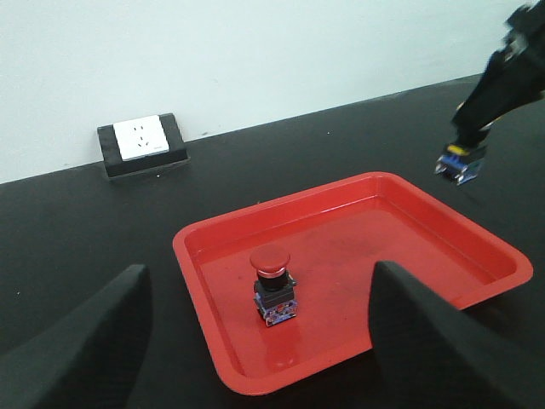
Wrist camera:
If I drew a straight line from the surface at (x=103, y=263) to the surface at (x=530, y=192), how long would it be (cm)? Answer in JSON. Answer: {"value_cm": 59.4}
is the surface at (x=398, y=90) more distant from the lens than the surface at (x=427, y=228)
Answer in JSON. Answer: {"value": true}
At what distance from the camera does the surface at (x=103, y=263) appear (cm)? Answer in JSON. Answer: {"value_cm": 54.8}
